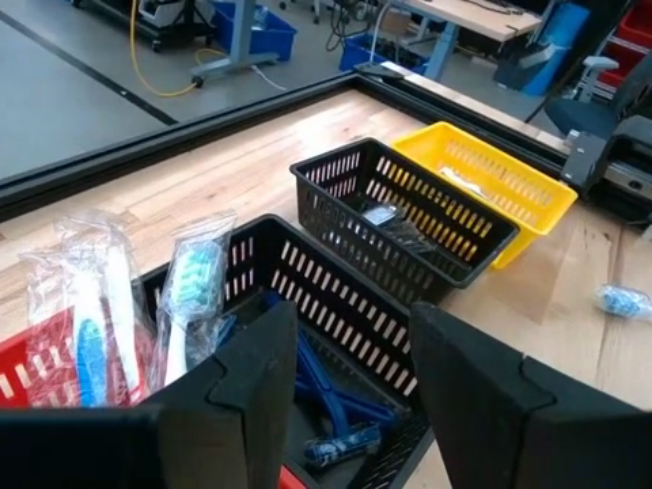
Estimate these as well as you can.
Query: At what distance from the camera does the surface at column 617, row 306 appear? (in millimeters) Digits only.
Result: 377
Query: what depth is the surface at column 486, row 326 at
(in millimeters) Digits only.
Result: 333
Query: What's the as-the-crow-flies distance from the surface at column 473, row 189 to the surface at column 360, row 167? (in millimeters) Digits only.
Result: 129
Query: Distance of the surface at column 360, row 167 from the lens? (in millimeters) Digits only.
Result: 410
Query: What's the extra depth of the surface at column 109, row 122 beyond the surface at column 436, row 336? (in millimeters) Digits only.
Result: 1910
